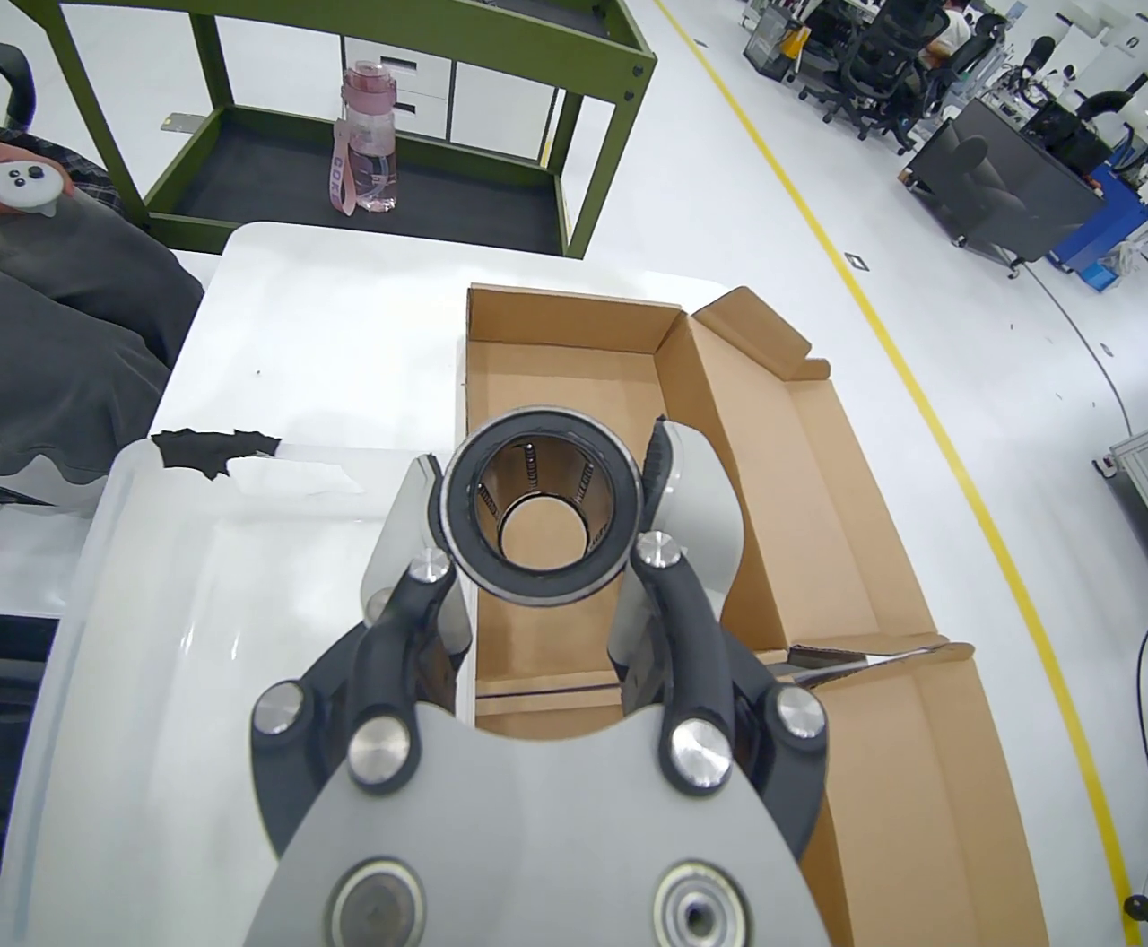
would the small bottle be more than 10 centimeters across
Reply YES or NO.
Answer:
NO.
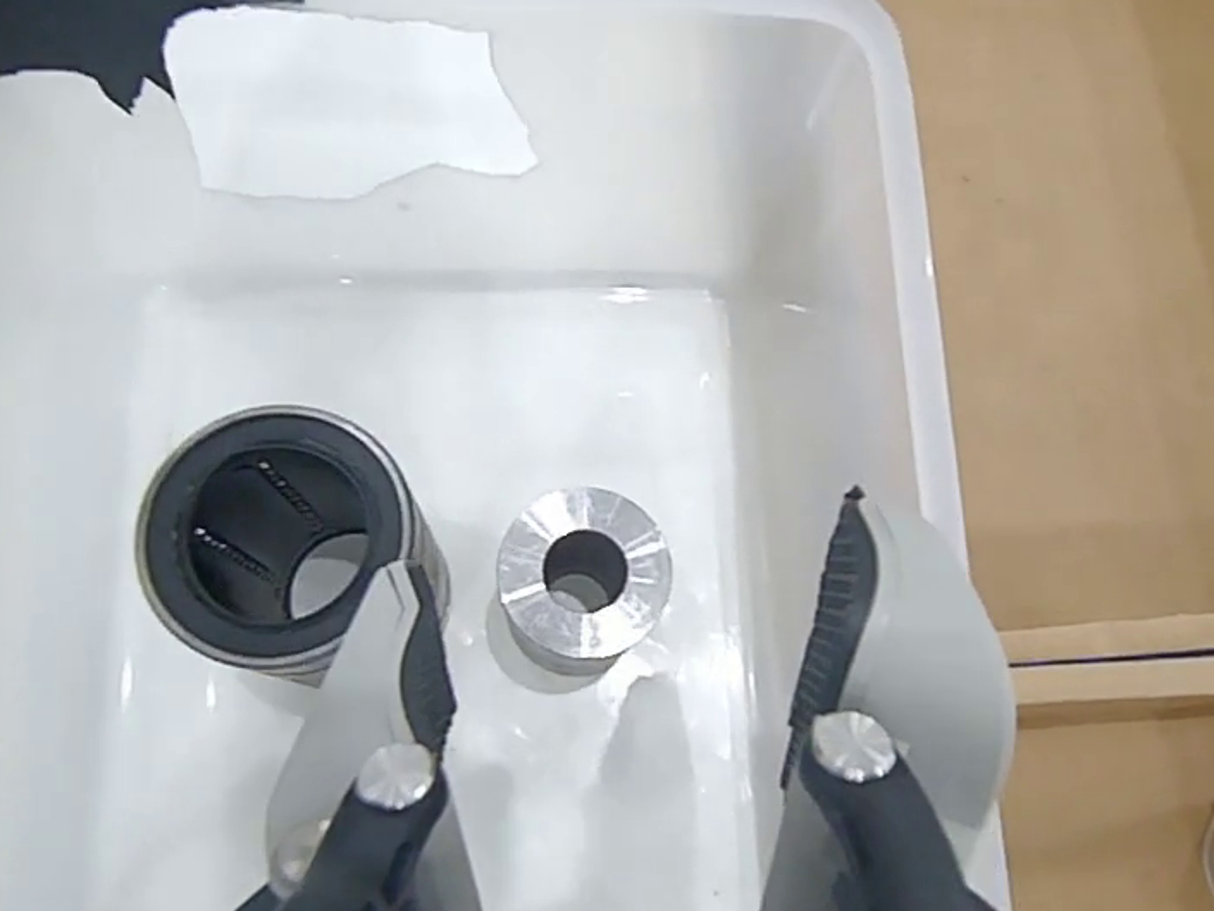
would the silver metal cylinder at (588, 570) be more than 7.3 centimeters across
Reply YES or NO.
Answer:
NO.
